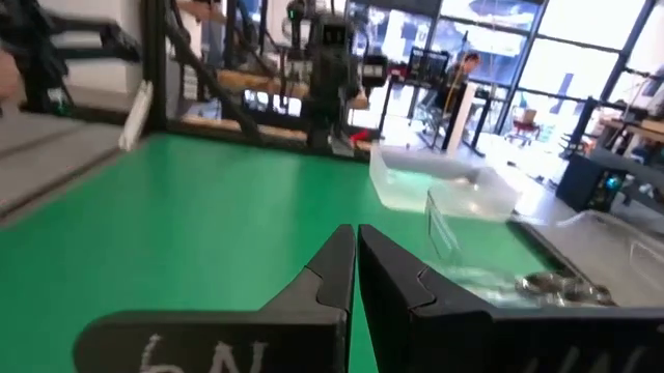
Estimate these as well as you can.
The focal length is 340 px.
> Guess how far pixel (432, 310) is from the lens. No need to be exact.
approx. 0.06 m
> Please report the distance between the lens and pixel (233, 270). No need to be exact.
approx. 0.36 m
> Quick one: pixel (186, 292) or pixel (489, 222), which is farther out from the camera?
pixel (489, 222)
> How much further from the camera does pixel (112, 258) appear to be than pixel (312, 270)? No need to be exact.
approx. 0.27 m
> depth from camera for pixel (145, 285)
No need to be exact.
approx. 0.32 m
